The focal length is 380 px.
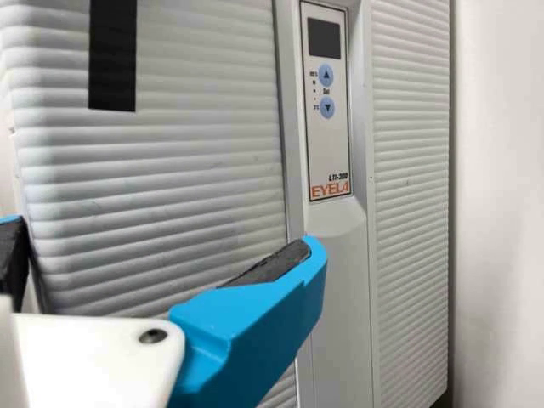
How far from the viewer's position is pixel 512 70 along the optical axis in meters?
0.26

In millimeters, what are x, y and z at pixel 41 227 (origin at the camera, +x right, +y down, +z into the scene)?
(-87, 9, 146)

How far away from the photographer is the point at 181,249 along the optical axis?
174mm

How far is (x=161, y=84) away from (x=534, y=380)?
1.035 ft

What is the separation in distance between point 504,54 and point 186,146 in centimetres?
23.1

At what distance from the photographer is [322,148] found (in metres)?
0.22

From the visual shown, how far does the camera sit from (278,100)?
7.69 inches

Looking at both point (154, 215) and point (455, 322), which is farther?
point (455, 322)

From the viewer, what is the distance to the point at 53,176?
14.4cm

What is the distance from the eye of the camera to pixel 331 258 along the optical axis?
222 millimetres

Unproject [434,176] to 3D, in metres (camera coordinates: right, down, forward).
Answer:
(0.115, -0.019, 0.272)

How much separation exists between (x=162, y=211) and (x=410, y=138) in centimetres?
16.9

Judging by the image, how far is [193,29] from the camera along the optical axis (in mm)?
167

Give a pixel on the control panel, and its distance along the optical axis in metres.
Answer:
(327, 102), 0.215 metres

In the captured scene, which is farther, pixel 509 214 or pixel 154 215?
pixel 509 214

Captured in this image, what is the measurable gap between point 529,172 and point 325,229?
0.15 metres

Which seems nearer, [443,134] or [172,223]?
[172,223]

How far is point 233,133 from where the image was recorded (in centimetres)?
18.2
